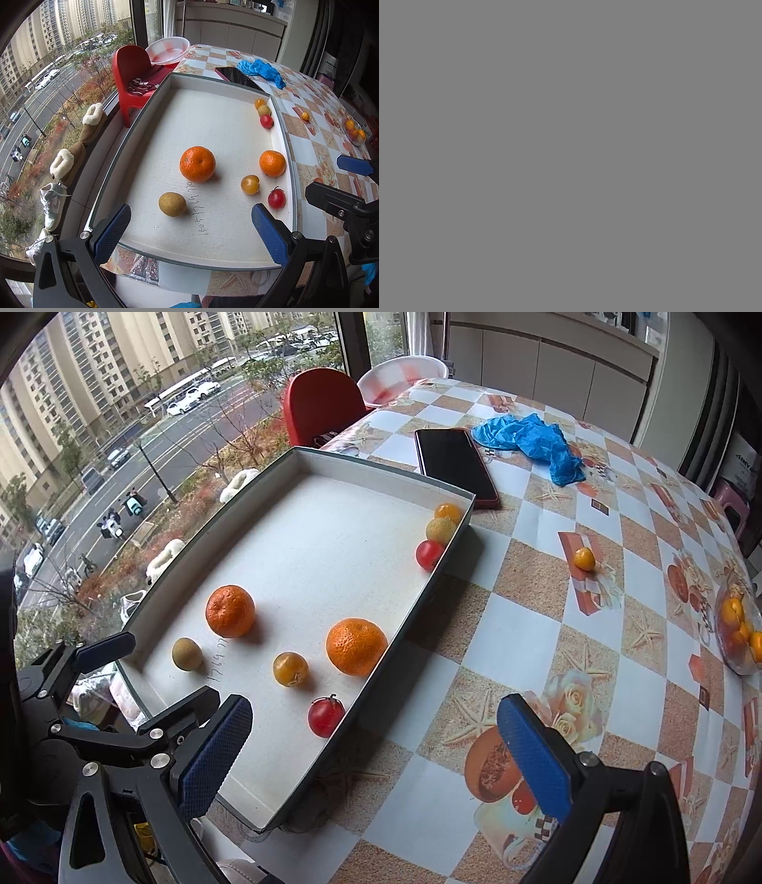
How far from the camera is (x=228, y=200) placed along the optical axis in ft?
0.531

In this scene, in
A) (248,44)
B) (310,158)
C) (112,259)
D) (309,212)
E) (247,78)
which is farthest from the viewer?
(248,44)

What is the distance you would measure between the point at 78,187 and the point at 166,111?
2.310 ft

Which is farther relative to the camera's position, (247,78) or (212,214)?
(247,78)

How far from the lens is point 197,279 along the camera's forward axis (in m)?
0.119

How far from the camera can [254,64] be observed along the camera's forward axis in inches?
14.25

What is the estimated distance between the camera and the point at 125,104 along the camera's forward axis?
787 millimetres

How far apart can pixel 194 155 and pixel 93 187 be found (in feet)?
2.772

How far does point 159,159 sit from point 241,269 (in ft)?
0.517

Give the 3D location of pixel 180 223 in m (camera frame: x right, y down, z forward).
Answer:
(-0.011, 0.066, 0.146)

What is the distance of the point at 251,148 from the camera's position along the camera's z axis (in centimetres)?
20.4

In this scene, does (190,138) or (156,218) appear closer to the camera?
(156,218)

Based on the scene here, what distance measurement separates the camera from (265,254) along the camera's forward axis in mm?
129

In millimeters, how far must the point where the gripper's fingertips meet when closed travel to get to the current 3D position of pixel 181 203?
12

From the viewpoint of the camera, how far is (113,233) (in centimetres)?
7.6

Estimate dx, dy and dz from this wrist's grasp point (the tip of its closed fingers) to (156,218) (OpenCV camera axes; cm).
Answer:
(-3.7, 2.6, 1.7)

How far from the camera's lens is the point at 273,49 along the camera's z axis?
3.404 ft

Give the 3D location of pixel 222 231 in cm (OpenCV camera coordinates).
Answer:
(3.5, 7.5, 14.4)

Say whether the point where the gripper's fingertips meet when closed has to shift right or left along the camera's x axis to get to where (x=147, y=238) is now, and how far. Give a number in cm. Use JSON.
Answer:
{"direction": "left", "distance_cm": 4.6}

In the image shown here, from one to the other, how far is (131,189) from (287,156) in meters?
0.206

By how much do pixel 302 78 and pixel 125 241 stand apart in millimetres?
795

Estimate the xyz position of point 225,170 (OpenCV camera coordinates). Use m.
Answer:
(0.044, 0.010, 0.182)

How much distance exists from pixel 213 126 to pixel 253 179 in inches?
4.27

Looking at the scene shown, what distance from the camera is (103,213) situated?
130mm

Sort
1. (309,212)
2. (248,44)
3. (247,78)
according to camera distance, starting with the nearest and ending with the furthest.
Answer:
(309,212), (247,78), (248,44)

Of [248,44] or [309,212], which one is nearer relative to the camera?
[309,212]

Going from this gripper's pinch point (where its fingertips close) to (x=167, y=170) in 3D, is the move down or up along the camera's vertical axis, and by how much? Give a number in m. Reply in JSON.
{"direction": "up", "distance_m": 0.024}
